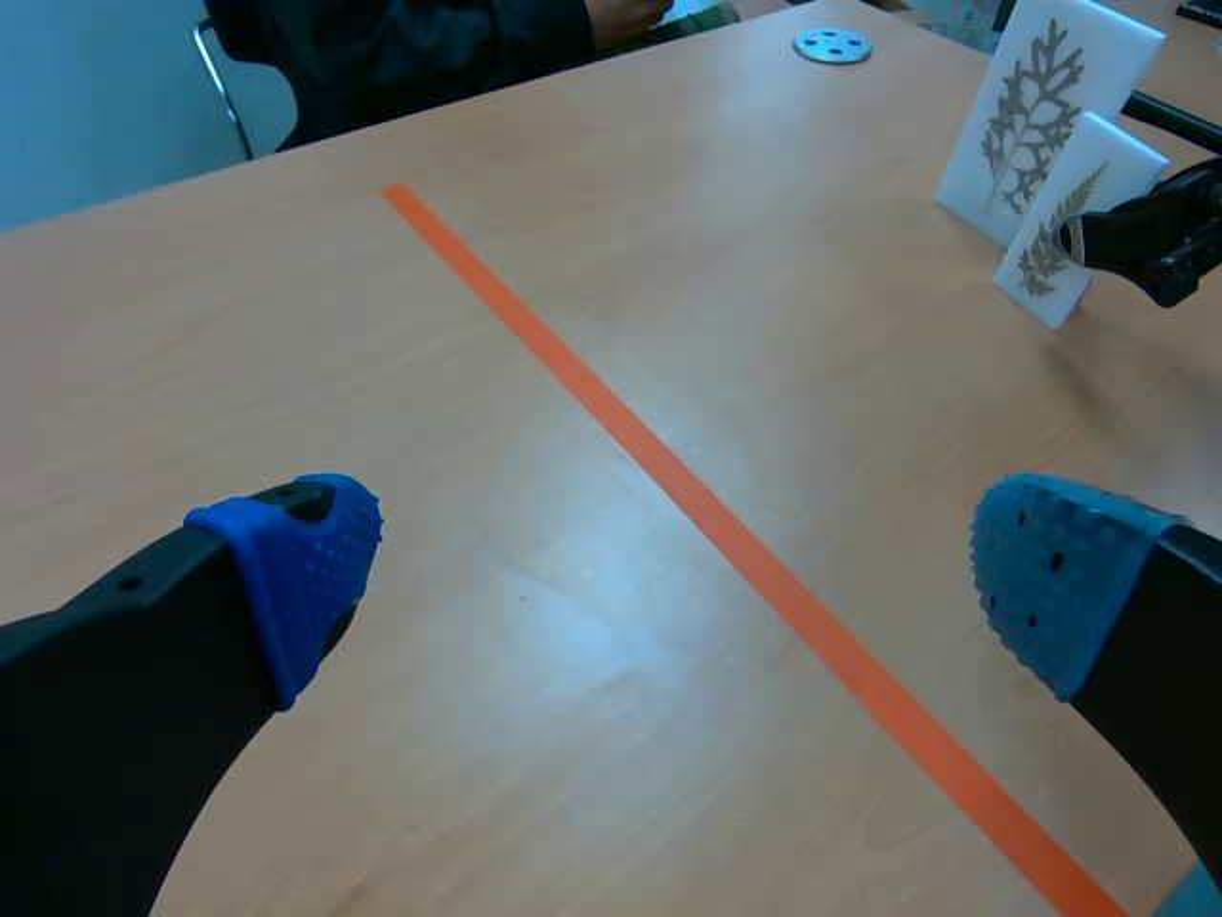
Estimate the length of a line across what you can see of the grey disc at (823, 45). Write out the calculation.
Actual size ≈ 7.1 cm
Endpoints: (795, 45), (871, 45)
Size in the image = 871 - 795 = 76 px
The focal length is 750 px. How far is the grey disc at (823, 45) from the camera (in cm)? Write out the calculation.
Distance = focal length * actual size / size in the image = 750 * 7.1 / 76 = 70.1 cm
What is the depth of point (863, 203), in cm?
53.1
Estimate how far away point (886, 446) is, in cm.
39.4
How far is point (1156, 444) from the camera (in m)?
0.401
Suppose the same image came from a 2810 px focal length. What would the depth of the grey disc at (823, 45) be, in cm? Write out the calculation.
Distance = focal length * actual size / size in the image = 2810 * 7.1 / 76 = 262.5 cm
